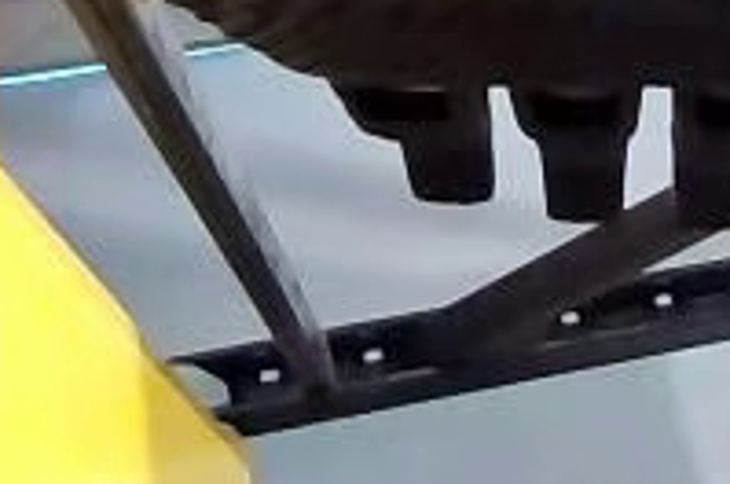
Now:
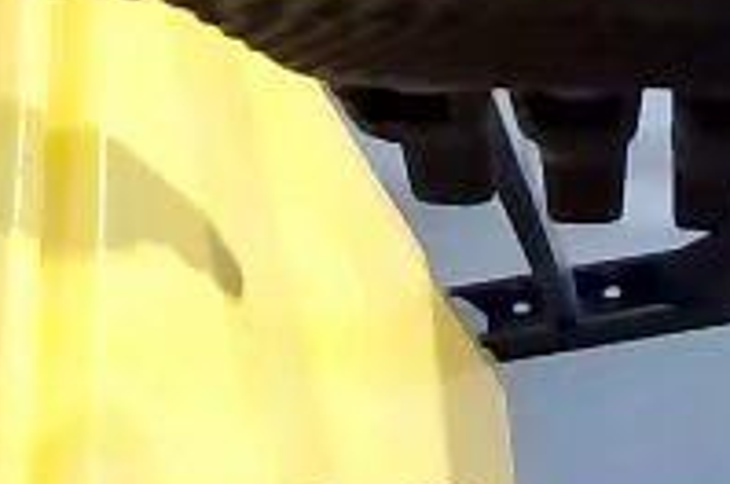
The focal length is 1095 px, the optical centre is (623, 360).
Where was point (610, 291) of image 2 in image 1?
[371, 355]
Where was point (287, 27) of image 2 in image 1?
on the gripper
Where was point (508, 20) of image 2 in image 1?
on the gripper
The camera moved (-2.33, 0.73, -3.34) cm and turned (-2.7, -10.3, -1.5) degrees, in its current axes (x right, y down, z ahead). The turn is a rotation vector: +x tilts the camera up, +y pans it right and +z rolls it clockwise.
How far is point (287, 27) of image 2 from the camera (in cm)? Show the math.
Same point in image 1: it moves with the camera, so can't triangulate
Estimated depth ≈ 6.6 cm
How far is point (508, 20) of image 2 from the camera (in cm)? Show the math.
Same point in image 1: it moves with the camera, so can't triangulate
Estimated depth ≈ 6.2 cm
